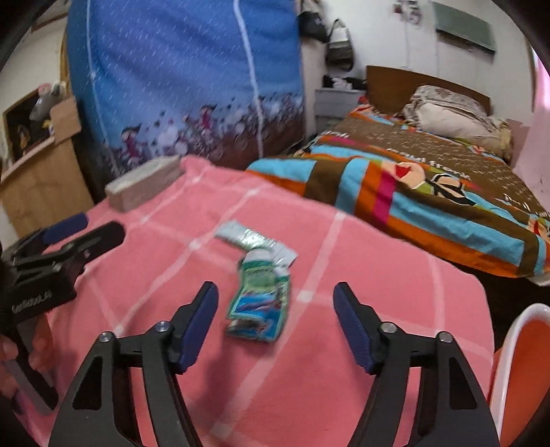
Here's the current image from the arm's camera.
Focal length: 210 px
How much extra depth does the thick worn book seen at (144,182) have over the flat silvery wrapper seen at (248,239)?
[A] 0.09 meters
[B] 0.18 meters
[C] 0.04 meters
Answer:
A
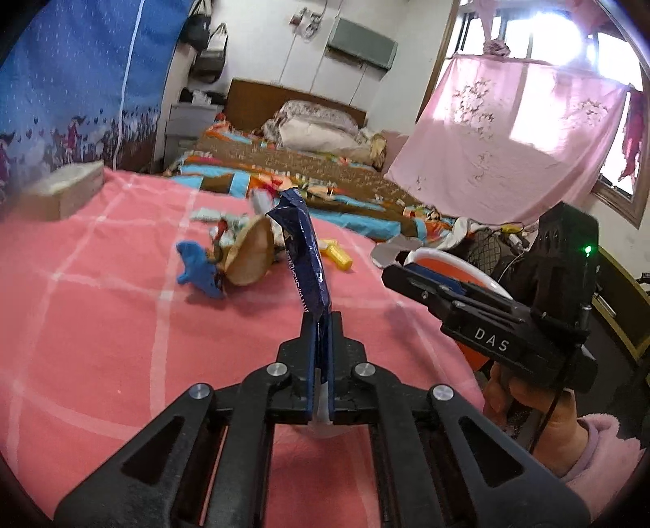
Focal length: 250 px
How much extra depth does the point at (314,180) have over the dark blue snack wrapper seen at (302,252)?
[A] 4.01 meters
[B] 0.96 meters
[C] 1.96 meters
[D] 0.47 meters
Answer:
B
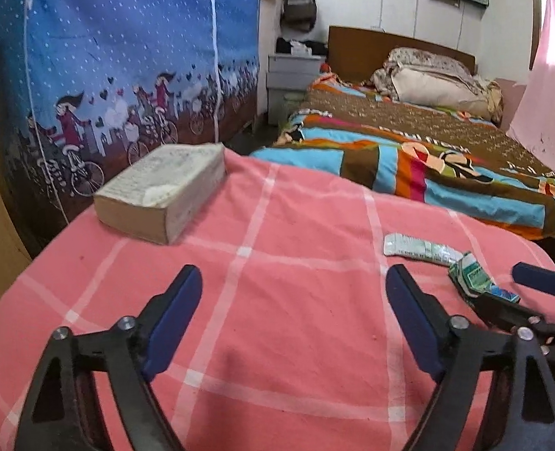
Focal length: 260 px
How much extra depth does the flat silvery wrapper seen at (421,247) have over the point at (238,386)?
[A] 0.07 meters
[B] 0.05 meters
Answer:
A
